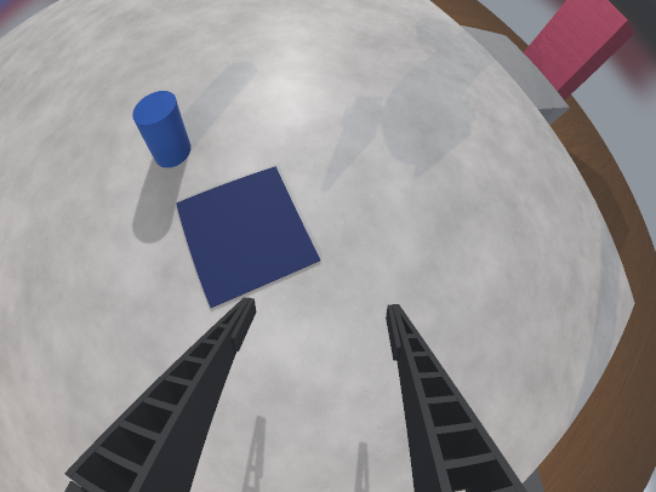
Query: In this picture, how far from the camera is the tile at (245, 235)? I need it in centimeters. Roughly is fine. Format: JSON
Result: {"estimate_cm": 20}
Query: Measure how far the cylinder at (163, 129) and the tile at (245, 235) are from each other. I need it in centimeters. Roughly is fine. Format: JSON
Result: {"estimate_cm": 10}
Query: camera to the spot at pixel (112, 57) distance pls
I need it in centimeters. Roughly is fine. Format: JSON
Result: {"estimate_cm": 23}
